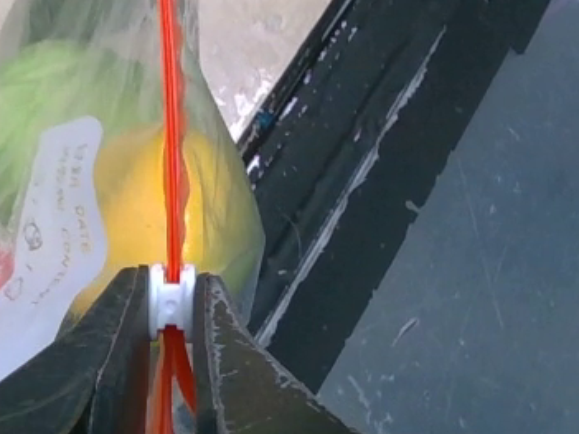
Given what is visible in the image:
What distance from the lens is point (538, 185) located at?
0.516m

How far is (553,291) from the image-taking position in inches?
20.32

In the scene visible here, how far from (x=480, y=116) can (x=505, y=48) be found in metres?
0.056

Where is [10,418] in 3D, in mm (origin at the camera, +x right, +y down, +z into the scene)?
(-29, 21, 73)

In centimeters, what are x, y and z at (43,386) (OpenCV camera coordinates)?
(-2.9, 2.0, 8.3)

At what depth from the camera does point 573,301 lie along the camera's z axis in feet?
1.719

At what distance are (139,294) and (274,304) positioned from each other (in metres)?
0.298

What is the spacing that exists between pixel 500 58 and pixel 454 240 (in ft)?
0.439

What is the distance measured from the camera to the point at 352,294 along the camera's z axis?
1.451 feet

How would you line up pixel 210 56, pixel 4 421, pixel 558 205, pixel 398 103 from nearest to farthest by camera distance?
pixel 4 421
pixel 210 56
pixel 398 103
pixel 558 205

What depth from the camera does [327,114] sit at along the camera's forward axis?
17.48 inches

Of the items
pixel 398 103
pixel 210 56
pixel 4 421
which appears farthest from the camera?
pixel 398 103

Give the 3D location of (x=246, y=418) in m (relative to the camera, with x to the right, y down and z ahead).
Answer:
(-0.005, 0.021, 0.078)

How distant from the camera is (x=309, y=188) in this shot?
1.427 ft

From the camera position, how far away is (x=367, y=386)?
1.458ft

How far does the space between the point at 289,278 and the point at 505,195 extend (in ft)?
0.568

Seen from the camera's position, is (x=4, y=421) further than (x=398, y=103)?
No

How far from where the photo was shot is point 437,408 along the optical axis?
1.533ft

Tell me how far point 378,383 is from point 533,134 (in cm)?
20.9

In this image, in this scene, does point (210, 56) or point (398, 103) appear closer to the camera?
point (210, 56)

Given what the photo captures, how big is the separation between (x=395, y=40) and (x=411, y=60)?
17 mm

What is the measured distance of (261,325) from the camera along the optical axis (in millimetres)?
413
